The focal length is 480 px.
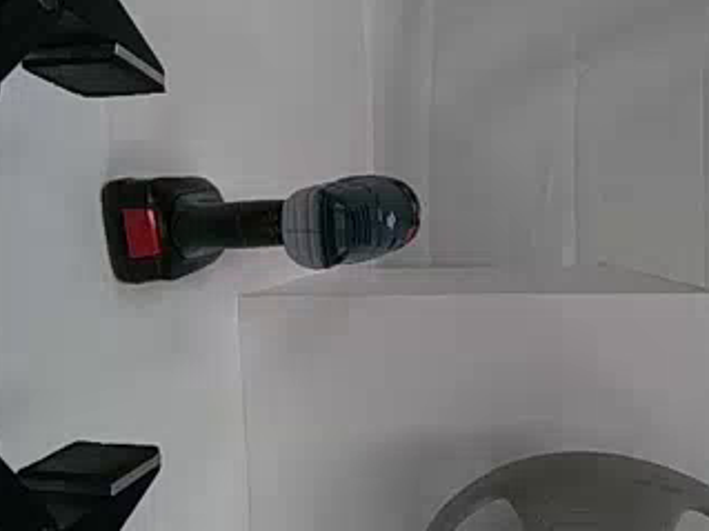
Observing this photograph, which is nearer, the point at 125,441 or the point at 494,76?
the point at 125,441

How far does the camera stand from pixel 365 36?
3.144ft

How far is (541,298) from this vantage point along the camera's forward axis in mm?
377

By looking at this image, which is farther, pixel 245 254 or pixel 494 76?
pixel 494 76

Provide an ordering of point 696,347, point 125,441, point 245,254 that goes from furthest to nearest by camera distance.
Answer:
point 245,254 > point 696,347 > point 125,441

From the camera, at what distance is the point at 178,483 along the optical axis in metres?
0.36

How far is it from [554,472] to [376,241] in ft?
0.64

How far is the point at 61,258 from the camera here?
0.894ft

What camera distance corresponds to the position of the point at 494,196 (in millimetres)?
931

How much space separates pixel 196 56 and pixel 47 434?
29.4 cm

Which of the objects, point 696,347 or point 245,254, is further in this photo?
point 245,254

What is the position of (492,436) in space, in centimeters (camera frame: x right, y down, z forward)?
(11.6, 14.3, 39.2)

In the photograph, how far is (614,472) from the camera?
29.0 centimetres

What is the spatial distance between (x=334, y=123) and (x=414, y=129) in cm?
27.2

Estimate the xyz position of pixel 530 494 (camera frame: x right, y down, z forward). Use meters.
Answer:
(0.116, 0.151, 0.305)

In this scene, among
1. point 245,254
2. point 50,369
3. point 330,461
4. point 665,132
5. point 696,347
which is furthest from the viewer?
point 665,132

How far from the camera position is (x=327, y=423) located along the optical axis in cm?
42.8

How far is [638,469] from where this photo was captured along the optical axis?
0.949ft

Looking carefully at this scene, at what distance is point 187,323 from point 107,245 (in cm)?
9.6

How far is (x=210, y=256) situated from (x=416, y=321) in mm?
173

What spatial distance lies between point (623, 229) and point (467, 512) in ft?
2.41

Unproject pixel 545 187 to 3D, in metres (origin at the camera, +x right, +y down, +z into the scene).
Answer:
(0.373, -0.152, 0.906)

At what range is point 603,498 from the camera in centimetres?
28.4
